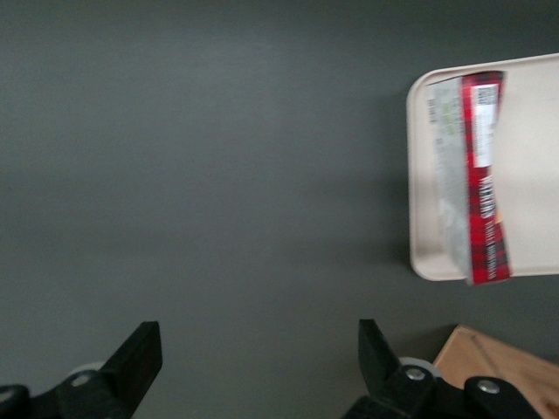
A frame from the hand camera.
Q1. Point to the tray, then give the depth in mm.
A1. (532, 157), 407 millimetres

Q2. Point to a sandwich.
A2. can't see any sandwich

